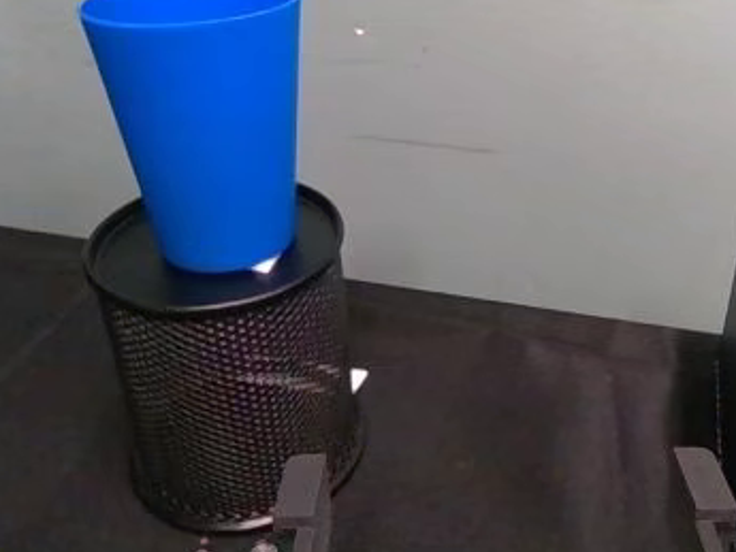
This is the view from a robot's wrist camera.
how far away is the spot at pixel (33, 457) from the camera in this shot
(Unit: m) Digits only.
0.342
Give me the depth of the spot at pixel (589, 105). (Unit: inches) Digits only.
24.1
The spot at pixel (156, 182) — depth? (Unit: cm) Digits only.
24.9
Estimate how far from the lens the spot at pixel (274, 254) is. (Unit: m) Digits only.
0.270
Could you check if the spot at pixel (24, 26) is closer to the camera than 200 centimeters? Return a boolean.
True
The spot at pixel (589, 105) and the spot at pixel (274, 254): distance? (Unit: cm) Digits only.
41.3
